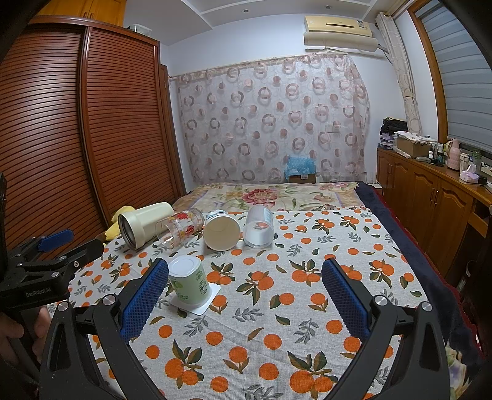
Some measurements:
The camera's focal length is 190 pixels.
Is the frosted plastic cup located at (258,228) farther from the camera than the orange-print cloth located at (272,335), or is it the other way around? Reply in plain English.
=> I'd go with the frosted plastic cup.
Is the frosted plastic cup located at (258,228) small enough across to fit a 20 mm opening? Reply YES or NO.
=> NO.
